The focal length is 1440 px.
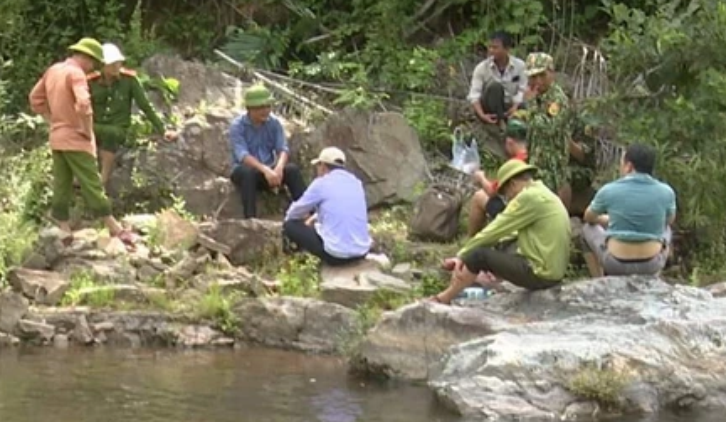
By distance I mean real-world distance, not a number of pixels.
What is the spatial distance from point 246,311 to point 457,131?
359 centimetres

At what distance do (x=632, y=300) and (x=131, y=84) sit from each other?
16.6 ft

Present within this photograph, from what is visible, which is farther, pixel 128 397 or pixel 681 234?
pixel 681 234

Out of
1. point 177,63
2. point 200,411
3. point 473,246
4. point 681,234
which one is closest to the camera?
point 200,411

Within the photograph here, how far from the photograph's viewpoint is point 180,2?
16724mm

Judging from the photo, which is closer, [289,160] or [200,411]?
[200,411]

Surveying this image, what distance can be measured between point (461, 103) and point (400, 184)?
59.9 inches

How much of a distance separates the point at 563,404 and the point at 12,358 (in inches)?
147

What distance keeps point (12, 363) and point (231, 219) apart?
3.12 metres

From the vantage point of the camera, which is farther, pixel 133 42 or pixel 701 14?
pixel 133 42

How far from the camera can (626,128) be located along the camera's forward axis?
37.6ft

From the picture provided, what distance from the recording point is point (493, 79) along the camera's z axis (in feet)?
43.5

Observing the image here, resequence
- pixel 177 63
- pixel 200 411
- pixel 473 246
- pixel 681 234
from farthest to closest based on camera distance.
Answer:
1. pixel 177 63
2. pixel 681 234
3. pixel 473 246
4. pixel 200 411

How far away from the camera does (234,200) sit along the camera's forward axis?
1280 cm

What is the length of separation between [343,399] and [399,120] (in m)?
4.88

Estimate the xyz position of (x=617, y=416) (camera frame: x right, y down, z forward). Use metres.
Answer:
(1.51, 1.21, 8.54)

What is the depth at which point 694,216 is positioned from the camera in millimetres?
11201

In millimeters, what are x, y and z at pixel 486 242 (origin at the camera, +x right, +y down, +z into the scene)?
(839, 217, 9806)

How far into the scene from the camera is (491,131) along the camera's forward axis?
43.6ft

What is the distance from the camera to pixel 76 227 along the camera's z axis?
12142mm

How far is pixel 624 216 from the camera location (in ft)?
32.9

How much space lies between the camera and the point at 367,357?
961 centimetres

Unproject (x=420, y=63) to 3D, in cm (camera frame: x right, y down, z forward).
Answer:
(58, -149, 1452)
